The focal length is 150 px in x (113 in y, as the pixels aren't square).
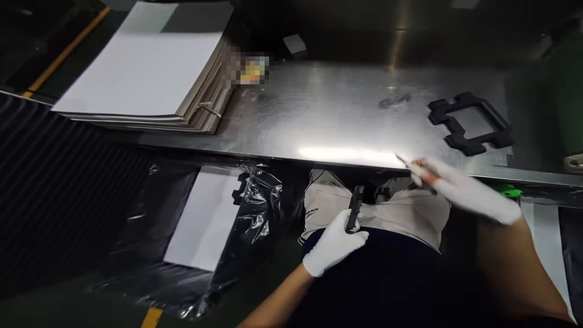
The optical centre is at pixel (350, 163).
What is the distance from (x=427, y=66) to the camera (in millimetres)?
431

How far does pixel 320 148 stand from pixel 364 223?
0.30 meters

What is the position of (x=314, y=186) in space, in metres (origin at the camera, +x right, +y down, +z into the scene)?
(-0.132, 0.113, 0.543)

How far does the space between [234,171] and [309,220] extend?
17.03 inches

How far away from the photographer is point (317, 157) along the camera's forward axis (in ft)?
1.14

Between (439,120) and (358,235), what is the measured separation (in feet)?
1.20

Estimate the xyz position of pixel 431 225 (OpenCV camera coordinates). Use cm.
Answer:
(22.2, 22.8, 41.1)

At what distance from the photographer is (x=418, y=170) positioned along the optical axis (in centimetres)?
25.9

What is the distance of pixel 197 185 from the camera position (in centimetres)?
63.0

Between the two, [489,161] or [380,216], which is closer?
[489,161]

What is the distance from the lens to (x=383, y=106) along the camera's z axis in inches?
14.72

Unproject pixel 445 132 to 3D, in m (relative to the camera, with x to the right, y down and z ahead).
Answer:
(0.221, -0.095, 0.349)

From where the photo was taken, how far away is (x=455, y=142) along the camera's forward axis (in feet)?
1.06

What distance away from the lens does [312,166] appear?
25.49 inches

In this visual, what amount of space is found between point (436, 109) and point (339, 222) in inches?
15.37

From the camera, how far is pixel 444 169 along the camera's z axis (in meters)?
0.23

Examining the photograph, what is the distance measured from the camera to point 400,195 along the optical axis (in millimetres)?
478

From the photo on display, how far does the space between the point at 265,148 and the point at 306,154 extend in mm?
107

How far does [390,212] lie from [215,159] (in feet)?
2.04
